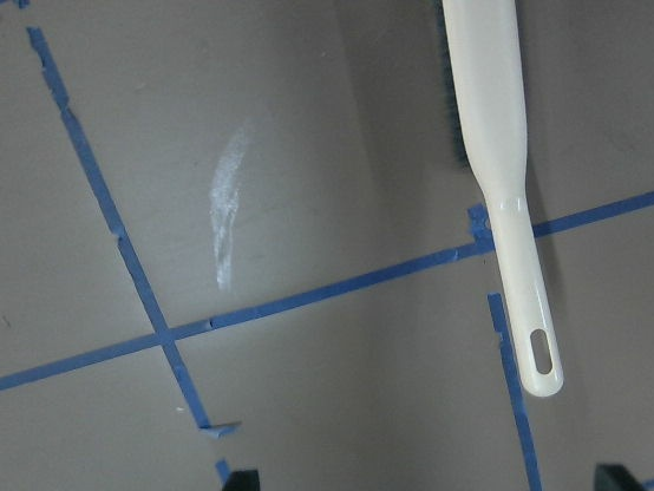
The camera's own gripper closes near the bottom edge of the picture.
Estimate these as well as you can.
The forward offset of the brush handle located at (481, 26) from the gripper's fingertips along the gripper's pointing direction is 158 millimeters.
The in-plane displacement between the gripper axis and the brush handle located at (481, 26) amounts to 41 millimeters to the right and 181 millimeters up.
